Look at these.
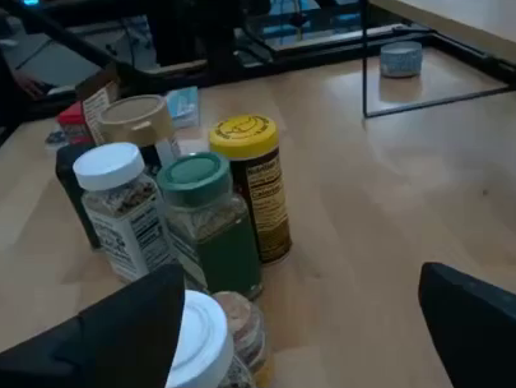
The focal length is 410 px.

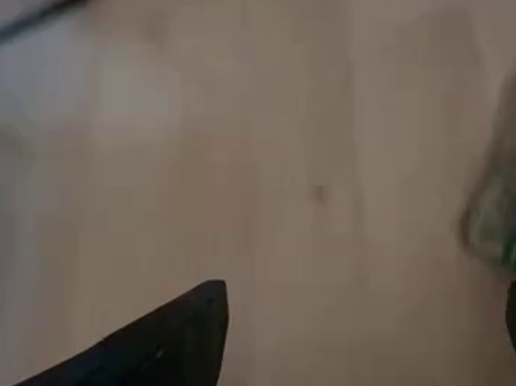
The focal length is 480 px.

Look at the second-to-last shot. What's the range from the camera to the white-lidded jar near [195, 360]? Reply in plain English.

The picture puts the white-lidded jar near [195, 360] at a depth of 134 millimeters.

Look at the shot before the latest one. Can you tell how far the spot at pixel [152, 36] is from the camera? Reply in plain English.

The spot at pixel [152, 36] has a depth from the camera of 1105 millimeters.

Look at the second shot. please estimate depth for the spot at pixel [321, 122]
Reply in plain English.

From where the picture was taken, the spot at pixel [321, 122] is about 172 millimeters away.

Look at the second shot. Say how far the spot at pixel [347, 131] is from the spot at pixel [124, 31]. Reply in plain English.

The spot at pixel [124, 31] lies at a distance from the spot at pixel [347, 131] of about 141 millimeters.

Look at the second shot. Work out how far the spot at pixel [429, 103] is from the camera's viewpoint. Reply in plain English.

The camera is separated from the spot at pixel [429, 103] by 152 millimeters.

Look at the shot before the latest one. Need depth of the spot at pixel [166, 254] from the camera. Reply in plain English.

The z-distance from the camera to the spot at pixel [166, 254] is 318 millimeters.

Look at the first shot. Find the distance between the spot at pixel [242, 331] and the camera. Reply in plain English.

The estimated depth of the spot at pixel [242, 331] from the camera is 208 millimeters.

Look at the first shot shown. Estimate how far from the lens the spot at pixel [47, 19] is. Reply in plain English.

The camera sees the spot at pixel [47, 19] at a depth of 645 millimeters.

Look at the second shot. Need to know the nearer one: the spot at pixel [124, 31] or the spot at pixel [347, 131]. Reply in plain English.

Between the spot at pixel [347, 131] and the spot at pixel [124, 31], the nearer to the camera turns out to be the spot at pixel [347, 131].

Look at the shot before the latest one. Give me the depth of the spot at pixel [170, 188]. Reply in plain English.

The spot at pixel [170, 188] appears at a camera distance of 237 millimeters.

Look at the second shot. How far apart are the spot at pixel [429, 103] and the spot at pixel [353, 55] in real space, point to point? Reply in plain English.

The distance of the spot at pixel [429, 103] from the spot at pixel [353, 55] is about 37 millimeters.

